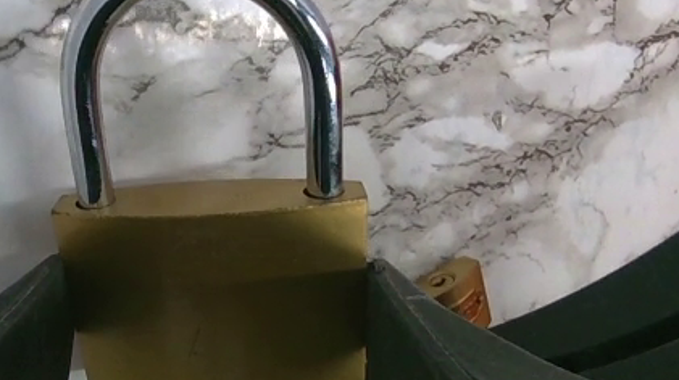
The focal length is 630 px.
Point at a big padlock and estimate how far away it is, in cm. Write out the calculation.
Position in the image: (218, 289)
Edges: (74, 173), (341, 173)
Apparent span = 341 - 74 = 267 px
True span ≈ 5.5 cm
Distance = focal length * true span / apparent span = 630 * 5.5 / 267 = 13.0 cm
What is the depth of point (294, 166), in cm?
18.3
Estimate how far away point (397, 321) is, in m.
0.11
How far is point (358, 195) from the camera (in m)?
0.13
